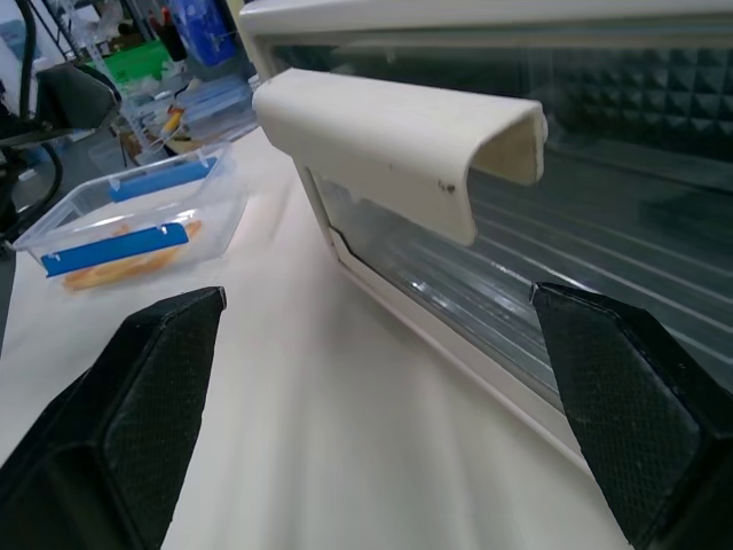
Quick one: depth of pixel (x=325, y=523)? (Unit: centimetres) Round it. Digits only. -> 21
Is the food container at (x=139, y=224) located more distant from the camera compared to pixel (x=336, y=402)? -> Yes.
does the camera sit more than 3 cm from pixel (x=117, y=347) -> Yes.
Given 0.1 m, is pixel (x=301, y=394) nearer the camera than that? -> No.
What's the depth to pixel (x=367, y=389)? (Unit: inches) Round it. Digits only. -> 10
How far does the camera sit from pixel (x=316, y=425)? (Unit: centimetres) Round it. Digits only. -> 25
